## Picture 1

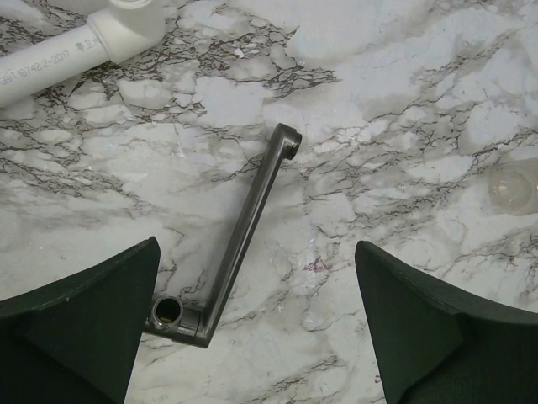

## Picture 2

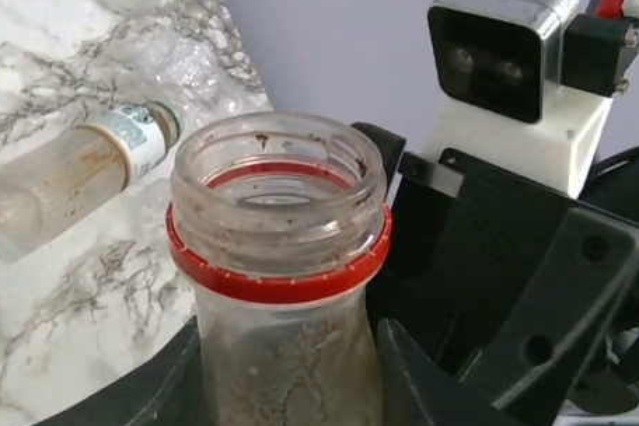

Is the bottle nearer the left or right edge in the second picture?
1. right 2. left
2
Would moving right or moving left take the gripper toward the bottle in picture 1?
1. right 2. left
1
